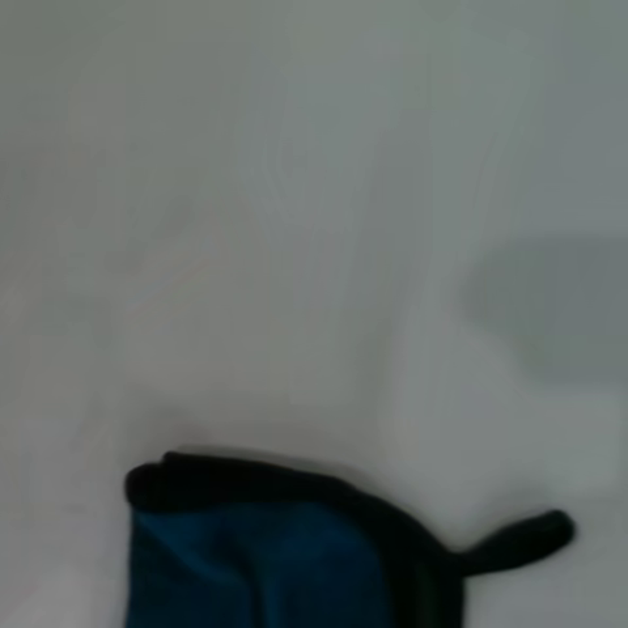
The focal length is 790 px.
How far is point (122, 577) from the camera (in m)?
0.278
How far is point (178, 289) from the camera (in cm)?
28.6
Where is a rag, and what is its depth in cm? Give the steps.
Position in the image: (280, 558)
Edge pixels: (130, 539), (572, 539)
Size in pixels = 572 - 130 = 442 px
Real size ≈ 14.9 cm
Depth = focal length * real size / size in pixels = 790 * 14.9 / 442 = 26.6 cm
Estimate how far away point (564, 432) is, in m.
0.272
